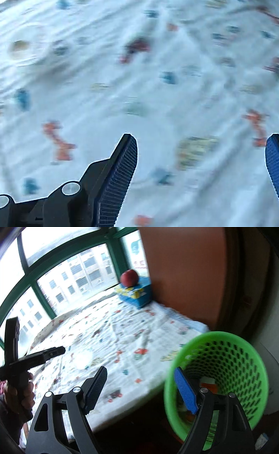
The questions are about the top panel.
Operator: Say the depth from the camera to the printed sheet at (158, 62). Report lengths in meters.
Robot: I'd estimate 0.311 meters.
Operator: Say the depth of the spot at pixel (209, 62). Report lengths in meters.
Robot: I'd estimate 0.312 meters.
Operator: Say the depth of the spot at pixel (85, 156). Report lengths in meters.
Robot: I'd estimate 0.254 meters.
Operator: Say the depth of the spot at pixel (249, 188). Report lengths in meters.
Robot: I'd estimate 0.232 meters.
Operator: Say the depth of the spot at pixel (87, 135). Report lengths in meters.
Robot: I'd estimate 0.265 meters.
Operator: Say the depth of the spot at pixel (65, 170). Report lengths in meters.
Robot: I'd estimate 0.246 meters.
